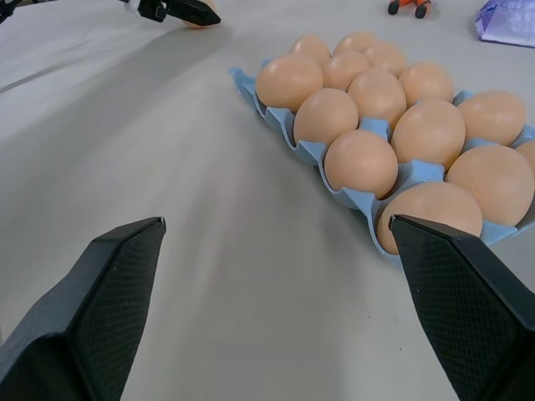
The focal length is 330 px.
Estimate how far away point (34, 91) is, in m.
0.309
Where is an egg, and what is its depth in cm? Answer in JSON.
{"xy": [496, 175], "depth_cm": 13.3}
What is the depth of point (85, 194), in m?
0.201
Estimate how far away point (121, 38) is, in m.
0.384
